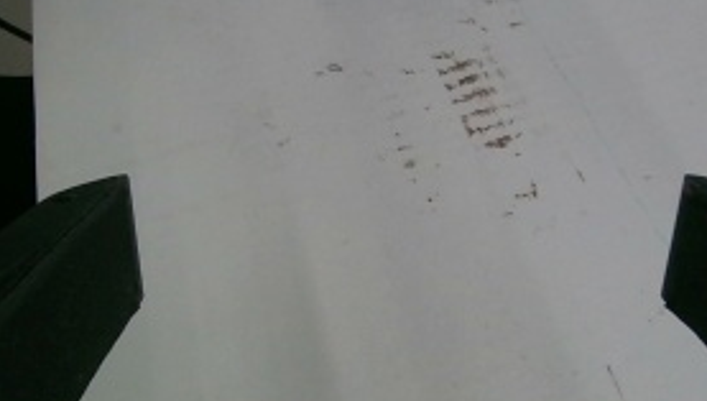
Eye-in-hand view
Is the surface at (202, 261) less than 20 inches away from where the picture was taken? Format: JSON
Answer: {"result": true}
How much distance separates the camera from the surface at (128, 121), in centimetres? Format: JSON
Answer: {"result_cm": 29.1}
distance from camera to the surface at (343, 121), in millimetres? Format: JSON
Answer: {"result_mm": 305}
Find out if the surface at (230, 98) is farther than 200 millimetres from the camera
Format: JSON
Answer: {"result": true}
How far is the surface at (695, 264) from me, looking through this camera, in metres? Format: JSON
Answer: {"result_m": 0.089}
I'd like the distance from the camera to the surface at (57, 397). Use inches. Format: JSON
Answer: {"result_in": 2.8}
